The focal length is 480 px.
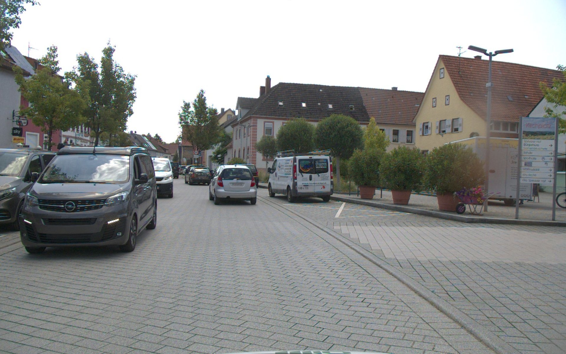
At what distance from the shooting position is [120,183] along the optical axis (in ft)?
30.7

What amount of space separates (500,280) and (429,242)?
10.5 feet

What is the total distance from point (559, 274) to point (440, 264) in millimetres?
1725

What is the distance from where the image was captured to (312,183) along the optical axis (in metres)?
20.3

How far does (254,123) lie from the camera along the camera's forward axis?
56581 mm

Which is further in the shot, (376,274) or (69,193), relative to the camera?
(69,193)

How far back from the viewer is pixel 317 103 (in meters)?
59.9

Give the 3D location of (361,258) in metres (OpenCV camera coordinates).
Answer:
(1.30, 1.43, 8.43)

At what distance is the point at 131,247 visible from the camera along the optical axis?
30.4ft

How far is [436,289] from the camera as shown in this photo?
6256mm

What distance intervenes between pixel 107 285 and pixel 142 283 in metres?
0.46

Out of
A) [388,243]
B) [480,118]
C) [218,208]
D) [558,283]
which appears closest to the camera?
[558,283]

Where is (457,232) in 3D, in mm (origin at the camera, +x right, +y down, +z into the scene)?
(4202, 1368, 11779)

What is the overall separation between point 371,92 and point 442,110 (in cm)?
1606

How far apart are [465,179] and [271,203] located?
9.00 metres

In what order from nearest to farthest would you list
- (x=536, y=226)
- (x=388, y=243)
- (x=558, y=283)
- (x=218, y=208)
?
1. (x=558, y=283)
2. (x=388, y=243)
3. (x=536, y=226)
4. (x=218, y=208)

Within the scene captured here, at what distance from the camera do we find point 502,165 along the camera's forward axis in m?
20.5

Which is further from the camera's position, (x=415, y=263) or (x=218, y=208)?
(x=218, y=208)

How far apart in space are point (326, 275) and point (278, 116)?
5056 cm

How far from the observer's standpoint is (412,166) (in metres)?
17.8

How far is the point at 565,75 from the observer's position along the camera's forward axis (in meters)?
15.1

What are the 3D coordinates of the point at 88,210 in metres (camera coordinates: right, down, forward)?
(-3.59, 0.62, 8.58)

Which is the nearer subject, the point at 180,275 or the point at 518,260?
the point at 180,275
